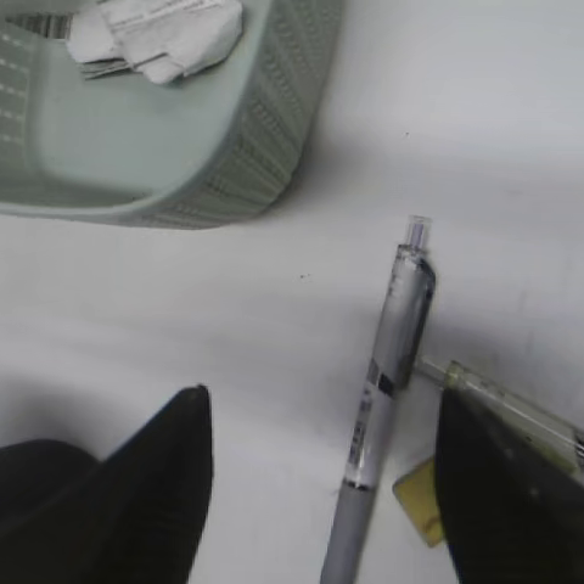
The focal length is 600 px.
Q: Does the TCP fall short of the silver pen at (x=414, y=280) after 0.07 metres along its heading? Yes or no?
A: Yes
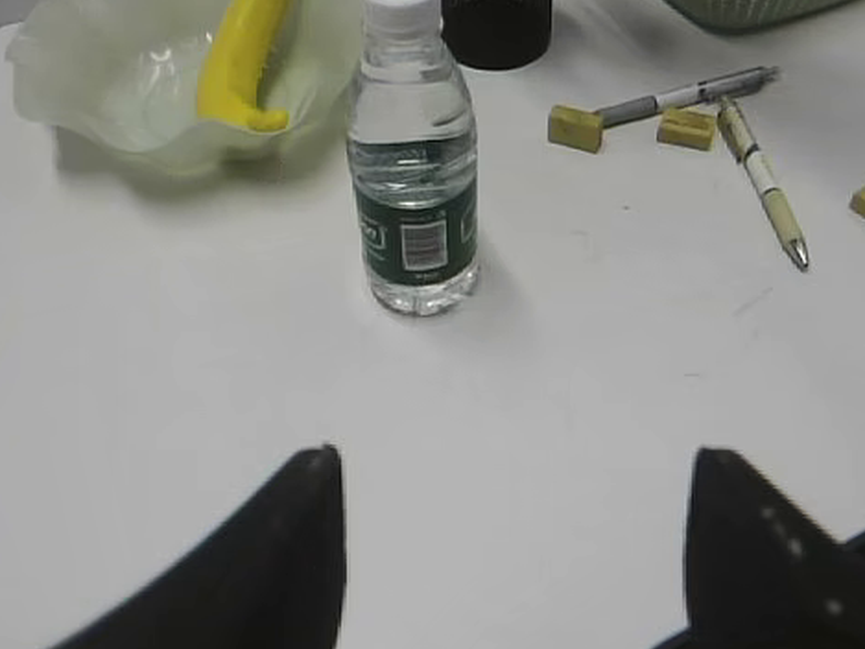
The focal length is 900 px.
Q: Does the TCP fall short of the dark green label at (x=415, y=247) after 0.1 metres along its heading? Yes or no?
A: Yes
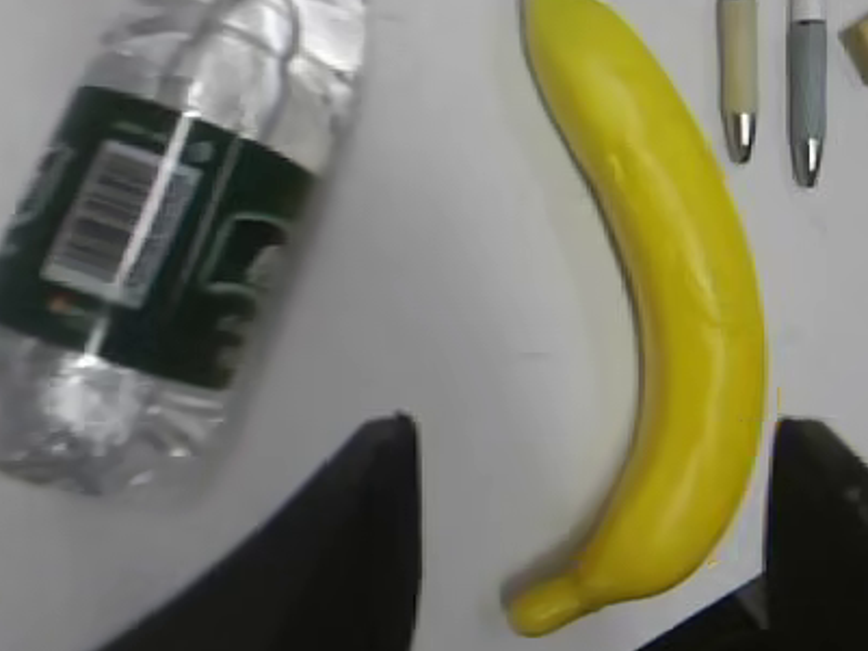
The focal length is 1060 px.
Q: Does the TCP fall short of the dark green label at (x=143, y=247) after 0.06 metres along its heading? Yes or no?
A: Yes
